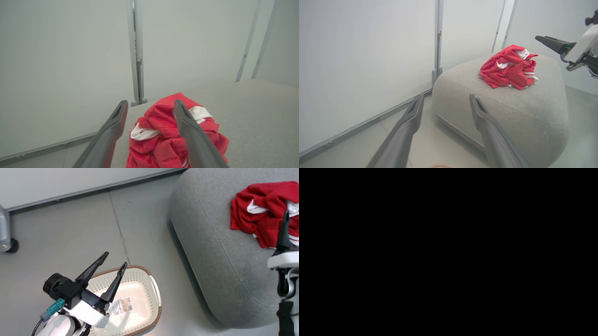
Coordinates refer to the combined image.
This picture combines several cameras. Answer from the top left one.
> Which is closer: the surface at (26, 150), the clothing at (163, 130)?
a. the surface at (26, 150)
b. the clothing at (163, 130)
b. the clothing at (163, 130)
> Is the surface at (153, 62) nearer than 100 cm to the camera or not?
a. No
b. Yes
b. Yes
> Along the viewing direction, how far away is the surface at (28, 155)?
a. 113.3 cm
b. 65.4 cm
b. 65.4 cm
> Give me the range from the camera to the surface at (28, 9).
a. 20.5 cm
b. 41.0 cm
b. 41.0 cm
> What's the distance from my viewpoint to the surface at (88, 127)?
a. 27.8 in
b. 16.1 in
a. 27.8 in
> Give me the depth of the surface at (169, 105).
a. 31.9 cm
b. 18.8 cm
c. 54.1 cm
b. 18.8 cm
